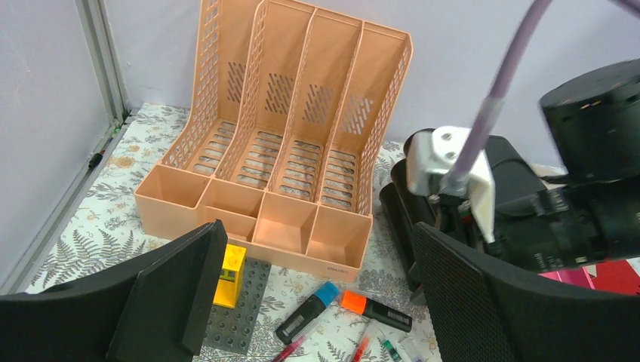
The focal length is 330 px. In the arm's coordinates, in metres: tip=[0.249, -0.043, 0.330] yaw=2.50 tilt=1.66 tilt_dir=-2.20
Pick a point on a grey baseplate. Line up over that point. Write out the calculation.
Grey baseplate: pixel (232, 322)
Where the gripper would land: below the image
Offset right in the image ≈ -0.045 m
Offset up in the image ≈ 0.077 m
Image right, in the arm's axes = (cos(yaw), sin(yaw)) = (cos(2.50), sin(2.50)) = (-0.801, 0.598)
Image up, in the arm's axes = (-sin(yaw), cos(yaw)) = (-0.598, -0.801)
Move = offset right · image right + offset up · image up = -0.045 · (-0.801, 0.598) + 0.077 · (-0.598, -0.801) = (-0.010, -0.089) m
Target = tip + move = (0.249, -0.043) + (-0.010, -0.089) = (0.239, -0.132) m
Length of the move = √((-0.010)² + (-0.089)²) = 0.090 m
Lined up already (within 0.02 m)? 0.090 ≥ 0.02, so no
